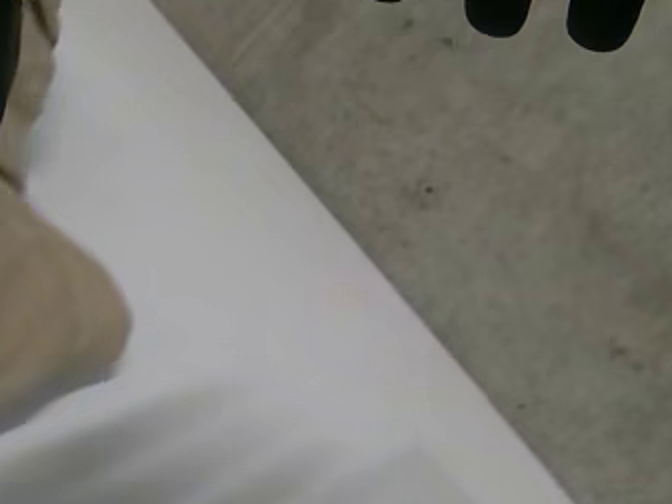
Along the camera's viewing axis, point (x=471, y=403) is 24 inches out.
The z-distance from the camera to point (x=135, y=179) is 18 inches.
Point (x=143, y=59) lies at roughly 24 inches from the camera.
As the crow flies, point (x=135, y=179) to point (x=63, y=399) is 8 inches.
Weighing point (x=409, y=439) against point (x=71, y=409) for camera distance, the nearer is point (x=71, y=409).
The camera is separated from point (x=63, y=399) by 11 inches.
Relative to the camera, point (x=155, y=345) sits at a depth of 14 inches.
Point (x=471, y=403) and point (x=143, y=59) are 14 inches apart.
